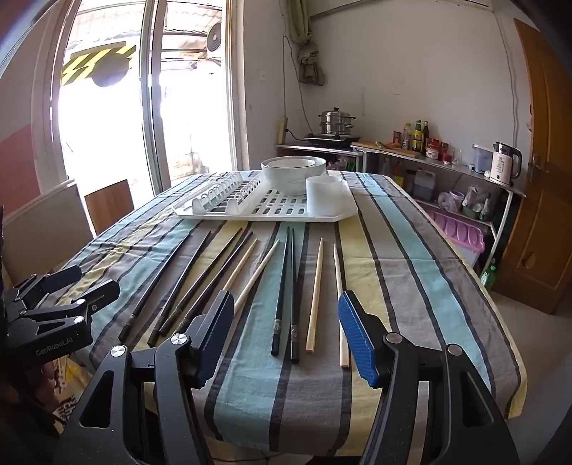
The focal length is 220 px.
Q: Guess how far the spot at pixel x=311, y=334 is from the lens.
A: Approximately 19 cm.
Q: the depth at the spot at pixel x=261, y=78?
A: 132 cm from the camera.
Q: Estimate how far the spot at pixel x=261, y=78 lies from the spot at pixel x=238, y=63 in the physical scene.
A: Approximately 22 cm.
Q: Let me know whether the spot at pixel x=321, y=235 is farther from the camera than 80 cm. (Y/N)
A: N.
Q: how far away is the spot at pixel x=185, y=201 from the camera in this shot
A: 49 cm, roughly.
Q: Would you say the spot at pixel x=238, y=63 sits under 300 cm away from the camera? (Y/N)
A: Y.
